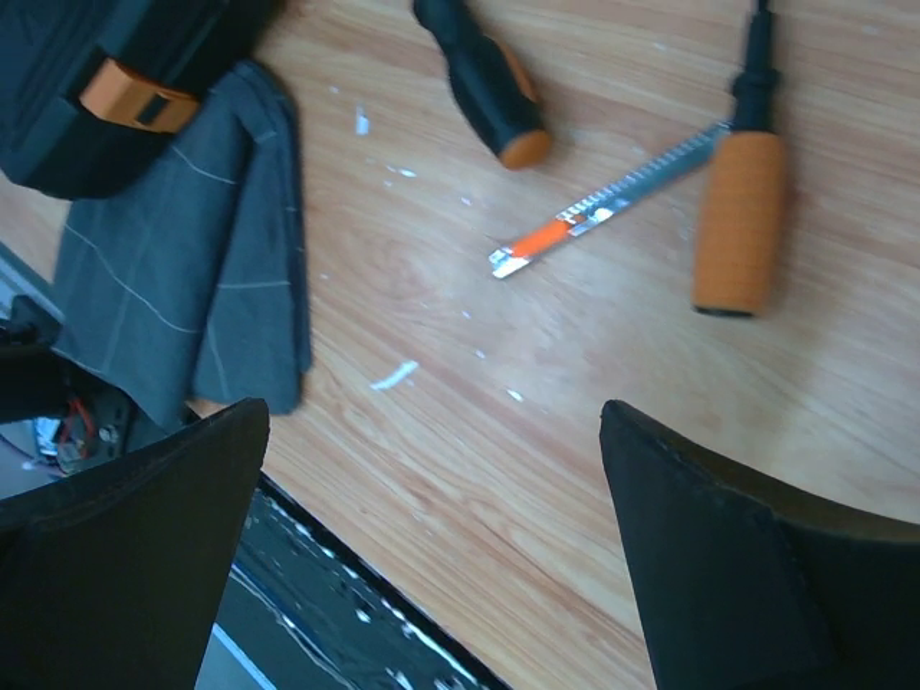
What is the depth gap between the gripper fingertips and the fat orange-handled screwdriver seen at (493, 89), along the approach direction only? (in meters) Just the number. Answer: 0.14
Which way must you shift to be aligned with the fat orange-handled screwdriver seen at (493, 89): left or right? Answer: right
